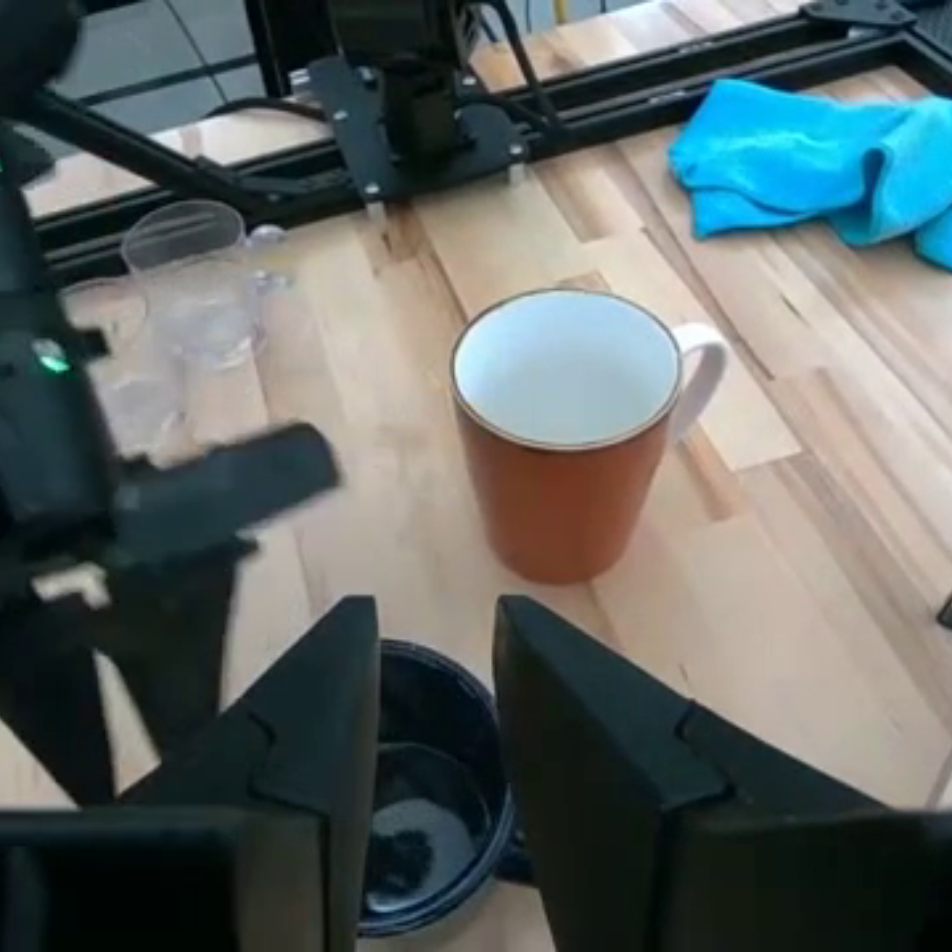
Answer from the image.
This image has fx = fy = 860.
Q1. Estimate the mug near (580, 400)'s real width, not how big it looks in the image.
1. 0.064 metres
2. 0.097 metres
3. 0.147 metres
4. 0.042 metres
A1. 2

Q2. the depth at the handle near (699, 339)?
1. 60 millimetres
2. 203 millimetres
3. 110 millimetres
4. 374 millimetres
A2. 4

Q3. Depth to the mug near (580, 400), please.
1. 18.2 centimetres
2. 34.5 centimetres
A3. 2

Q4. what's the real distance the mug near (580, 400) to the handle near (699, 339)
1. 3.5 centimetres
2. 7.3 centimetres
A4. 2

